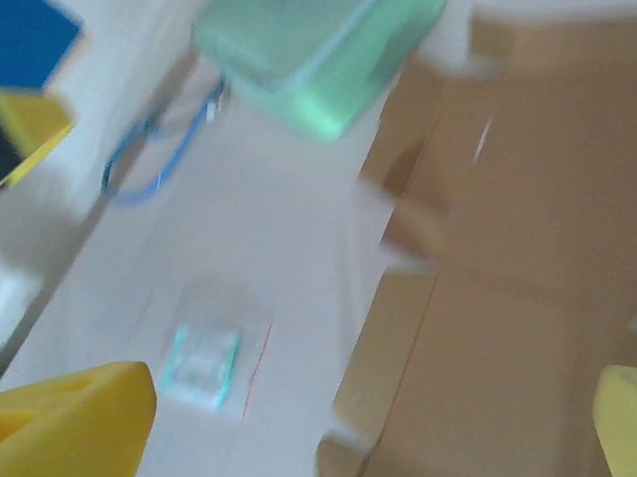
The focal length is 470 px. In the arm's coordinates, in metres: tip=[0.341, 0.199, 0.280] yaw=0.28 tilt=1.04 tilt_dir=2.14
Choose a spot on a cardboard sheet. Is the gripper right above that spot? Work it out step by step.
Cardboard sheet: pixel (561, 230)
Going straight down, the gripper lands at: (554, 448)
Offset right in the picture ≈ 0.032 m
Offset up in the picture ≈ 0.150 m
Picture right, in the arm's axes = (cos(yaw), sin(yaw)) = (cos(0.28), sin(0.28)) = (0.961, 0.276)
Picture up, in the arm's axes = (-sin(yaw), cos(yaw)) = (-0.276, 0.961)
Move = offset right × picture right + offset up × picture up = 0.032 × (0.961, 0.276) + 0.150 × (-0.276, 0.961) = (-0.011, 0.153) m
Target = tip + move = (0.341, 0.199) + (-0.011, 0.153) = (0.330, 0.352) m
Length of the move = √((-0.011)² + 0.153²) = 0.153 m
Lined up (within 0.02 m)? 0.153 ≥ 0.02, so no
